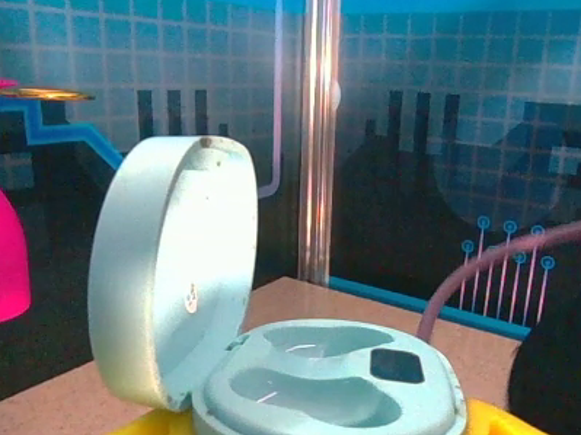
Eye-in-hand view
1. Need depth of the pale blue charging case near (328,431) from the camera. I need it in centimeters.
About 6.6 centimeters.
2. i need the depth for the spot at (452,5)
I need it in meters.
About 0.745 meters.
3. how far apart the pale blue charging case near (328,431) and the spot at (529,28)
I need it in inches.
About 29.0 inches.
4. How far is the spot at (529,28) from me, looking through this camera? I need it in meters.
About 0.691 meters.
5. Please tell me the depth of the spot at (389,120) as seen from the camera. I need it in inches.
About 32.6 inches.
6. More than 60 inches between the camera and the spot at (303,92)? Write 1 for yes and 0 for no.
0
